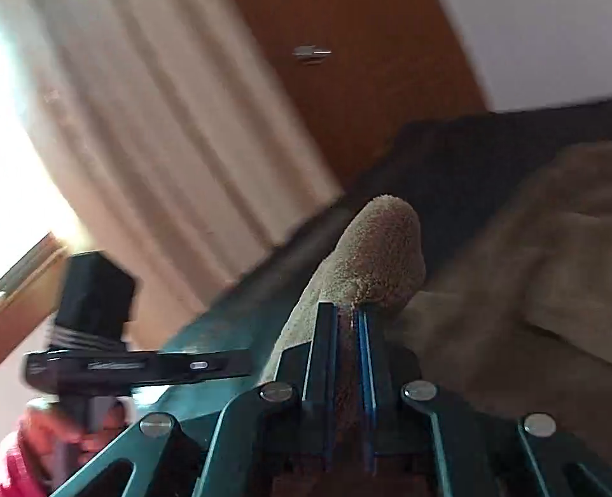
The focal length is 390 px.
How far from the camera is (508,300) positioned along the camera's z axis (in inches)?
9.17

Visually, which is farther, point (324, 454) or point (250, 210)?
point (250, 210)

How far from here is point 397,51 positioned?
141.7 cm

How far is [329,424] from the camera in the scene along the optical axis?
77 mm

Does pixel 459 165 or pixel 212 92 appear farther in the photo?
pixel 212 92

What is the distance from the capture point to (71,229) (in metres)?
0.911

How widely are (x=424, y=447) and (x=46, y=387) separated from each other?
0.273m

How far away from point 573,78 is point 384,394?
5.872 ft

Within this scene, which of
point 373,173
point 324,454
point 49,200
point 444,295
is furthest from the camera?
point 49,200

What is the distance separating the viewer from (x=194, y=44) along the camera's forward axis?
93.0 cm

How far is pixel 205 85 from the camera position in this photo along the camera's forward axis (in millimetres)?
971

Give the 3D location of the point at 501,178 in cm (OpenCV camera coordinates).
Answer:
(20.9, -7.3, 38.1)

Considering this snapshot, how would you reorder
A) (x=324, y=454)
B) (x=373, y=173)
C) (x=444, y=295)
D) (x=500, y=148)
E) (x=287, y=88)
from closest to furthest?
(x=324, y=454)
(x=444, y=295)
(x=500, y=148)
(x=373, y=173)
(x=287, y=88)

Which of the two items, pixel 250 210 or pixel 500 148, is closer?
pixel 500 148

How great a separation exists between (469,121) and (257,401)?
23.81 inches

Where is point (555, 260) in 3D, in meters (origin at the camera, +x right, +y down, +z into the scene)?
(0.168, 0.011, 0.229)

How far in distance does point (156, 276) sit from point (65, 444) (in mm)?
733

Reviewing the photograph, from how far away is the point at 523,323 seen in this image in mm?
219

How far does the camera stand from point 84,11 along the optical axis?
74.9cm

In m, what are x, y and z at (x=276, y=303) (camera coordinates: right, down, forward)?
(-0.035, 0.064, 0.453)

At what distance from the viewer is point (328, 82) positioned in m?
1.287

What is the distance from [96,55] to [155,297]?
2.075 ft

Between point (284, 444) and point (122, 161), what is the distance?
94.6cm
